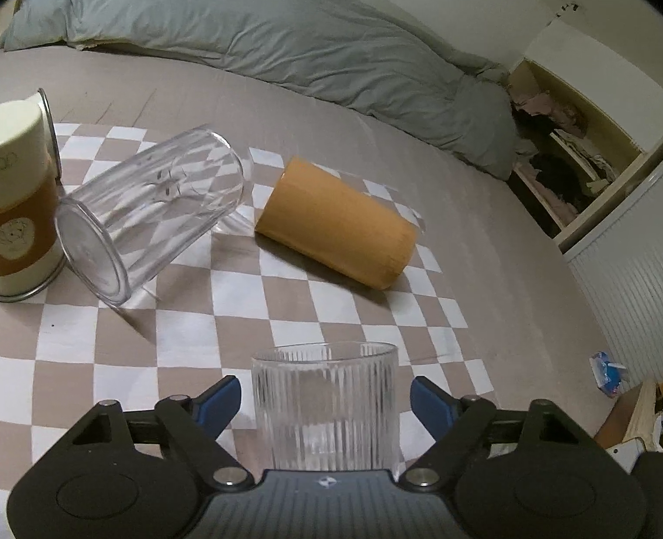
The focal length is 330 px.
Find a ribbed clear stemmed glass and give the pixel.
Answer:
(327,410)

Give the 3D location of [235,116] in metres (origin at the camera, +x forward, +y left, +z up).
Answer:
(0.556, 0.181, 0.298)

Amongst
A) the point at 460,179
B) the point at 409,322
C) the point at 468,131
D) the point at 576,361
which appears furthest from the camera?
the point at 468,131

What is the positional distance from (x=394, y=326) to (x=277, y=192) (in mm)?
152

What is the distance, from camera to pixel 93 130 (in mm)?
249

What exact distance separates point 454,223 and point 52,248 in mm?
726

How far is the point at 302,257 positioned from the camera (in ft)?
0.920

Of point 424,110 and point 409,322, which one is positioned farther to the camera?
point 424,110

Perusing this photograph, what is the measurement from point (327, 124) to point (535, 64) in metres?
1.333

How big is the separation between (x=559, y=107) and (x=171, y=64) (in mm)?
1681

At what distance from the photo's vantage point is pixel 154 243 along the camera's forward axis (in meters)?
0.160

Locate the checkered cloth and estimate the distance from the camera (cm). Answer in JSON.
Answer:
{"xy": [284, 301], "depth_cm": 24.2}

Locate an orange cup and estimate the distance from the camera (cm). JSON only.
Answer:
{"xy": [336, 223], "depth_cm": 24.3}

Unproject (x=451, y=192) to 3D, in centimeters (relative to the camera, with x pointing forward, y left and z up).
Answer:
(83.5, -32.9, 21.5)

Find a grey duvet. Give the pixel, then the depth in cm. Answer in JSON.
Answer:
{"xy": [284, 44], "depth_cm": 72.2}

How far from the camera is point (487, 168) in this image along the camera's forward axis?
120.3 cm

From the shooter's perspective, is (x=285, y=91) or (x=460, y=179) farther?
(x=460, y=179)

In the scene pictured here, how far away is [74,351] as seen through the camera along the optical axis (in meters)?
0.140

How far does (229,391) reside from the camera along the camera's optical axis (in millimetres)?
121

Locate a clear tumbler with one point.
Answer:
[153, 218]

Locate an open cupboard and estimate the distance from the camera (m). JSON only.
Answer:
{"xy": [570, 160], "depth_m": 1.148}

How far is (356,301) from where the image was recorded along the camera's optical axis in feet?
0.915

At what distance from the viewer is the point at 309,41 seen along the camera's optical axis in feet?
2.475
